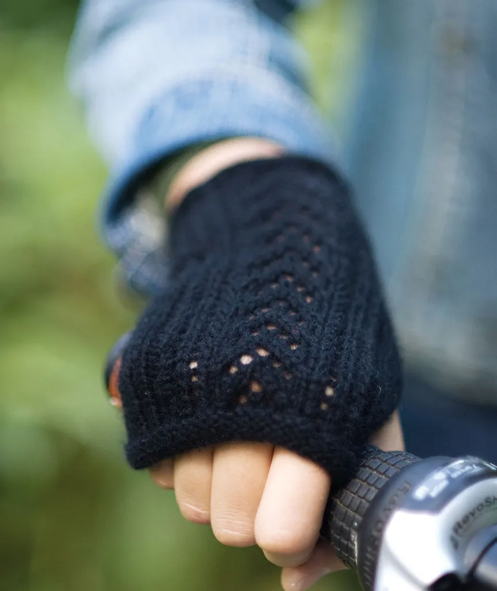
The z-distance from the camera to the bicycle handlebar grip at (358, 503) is 27 centimeters.
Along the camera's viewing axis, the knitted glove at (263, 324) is 29 centimeters out.
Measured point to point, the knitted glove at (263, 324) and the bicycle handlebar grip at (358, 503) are 6 centimeters apart.
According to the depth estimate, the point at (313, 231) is 34 centimeters from the camera.
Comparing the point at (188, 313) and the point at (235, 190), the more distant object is the point at (235, 190).
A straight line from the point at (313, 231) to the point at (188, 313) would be 6 centimeters long.
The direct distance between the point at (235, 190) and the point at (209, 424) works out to 12 centimeters.
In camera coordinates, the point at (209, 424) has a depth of 28 centimeters.
